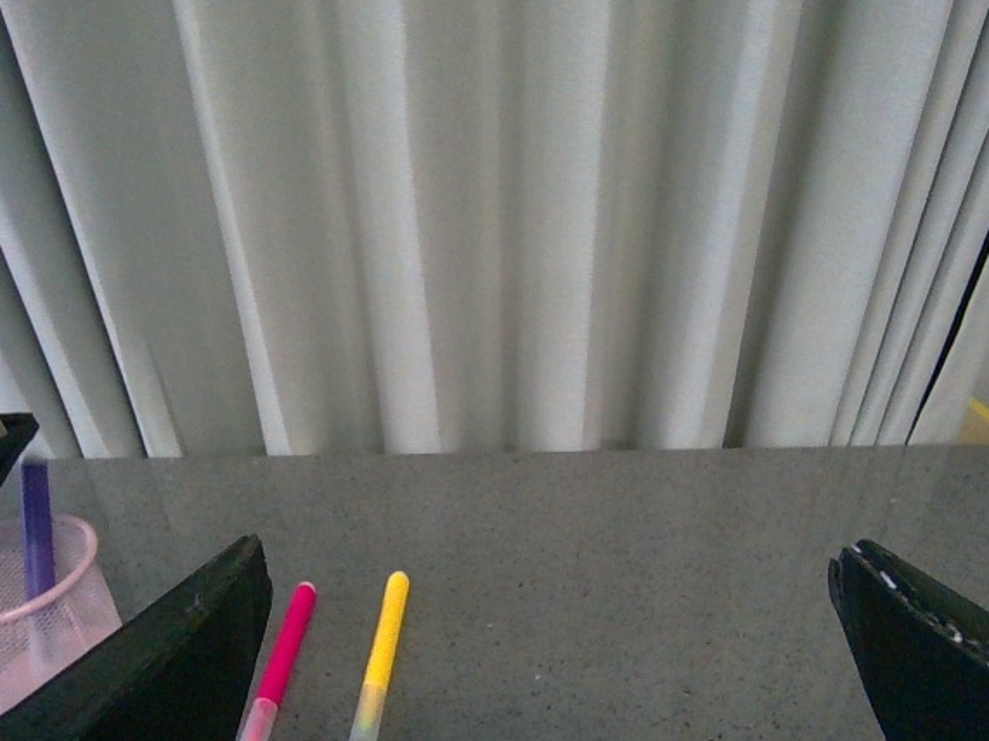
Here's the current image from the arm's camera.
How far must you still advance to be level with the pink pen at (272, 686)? 19.9 cm
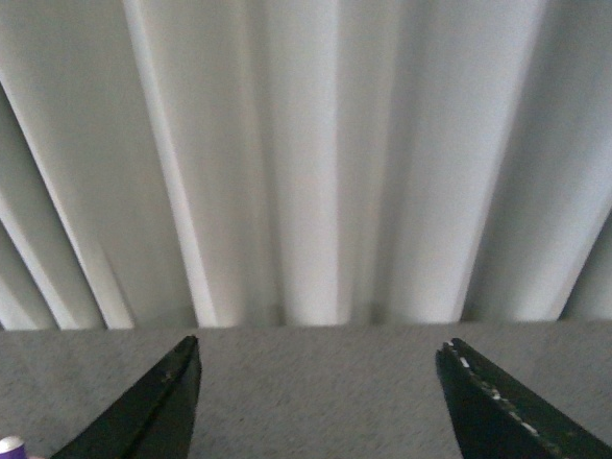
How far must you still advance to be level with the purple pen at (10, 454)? 9.1 cm
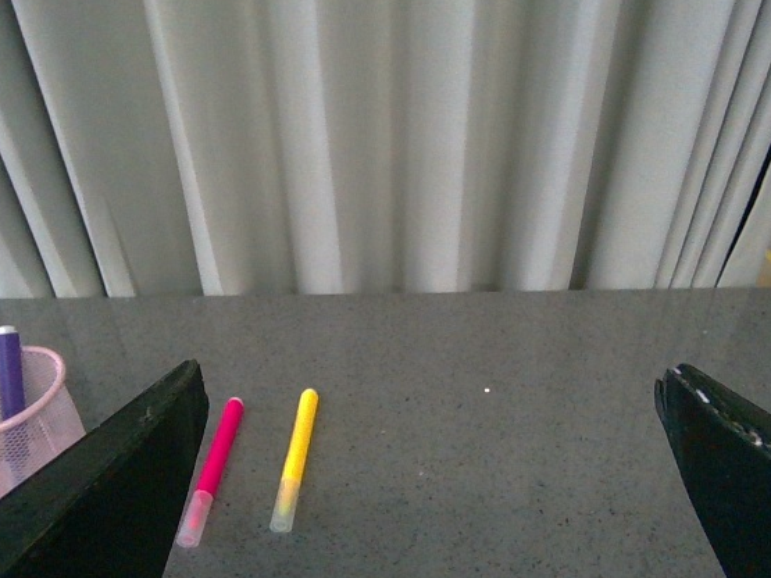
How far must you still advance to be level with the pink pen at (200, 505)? 18.0 cm
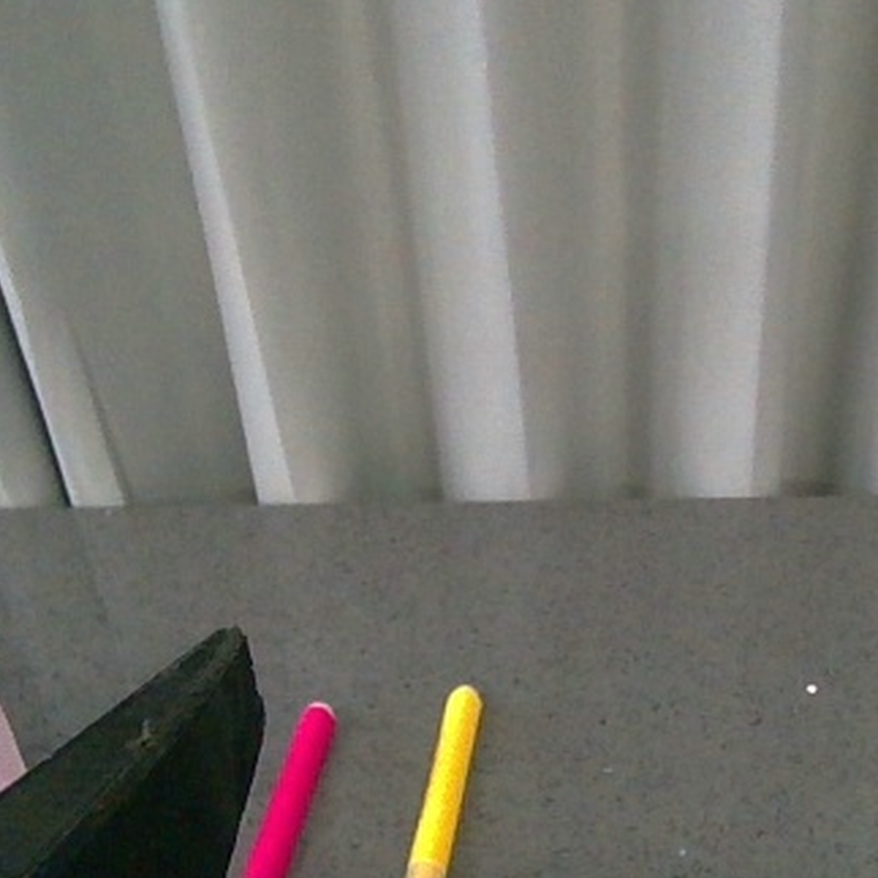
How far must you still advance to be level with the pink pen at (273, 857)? 20.3 cm
